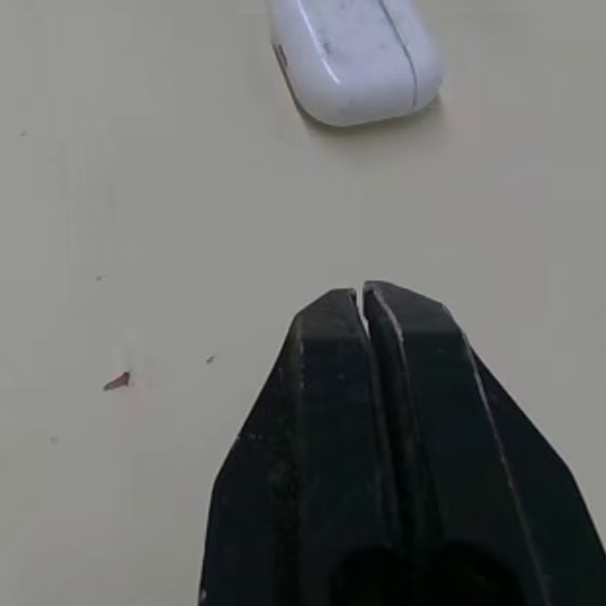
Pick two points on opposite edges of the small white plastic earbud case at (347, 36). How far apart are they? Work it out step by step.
True size ≈ 4.3 cm
Opposite edges: (276, 49), (422, 23)
Size in pixels = √((422 - 276)² + (49 - 23)²) = 148 px
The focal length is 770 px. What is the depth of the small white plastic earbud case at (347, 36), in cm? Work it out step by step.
Distance from the camera = focal length × true size / size in pixels = 770 × 4.3 / 148 = 22.4 cm
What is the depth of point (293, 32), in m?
0.213
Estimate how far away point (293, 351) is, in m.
0.078
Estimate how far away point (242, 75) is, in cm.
21.3
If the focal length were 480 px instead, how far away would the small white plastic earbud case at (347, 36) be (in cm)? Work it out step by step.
Distance from the camera = focal length × true size / size in pixels = 480 × 4.3 / 148 = 13.9 cm
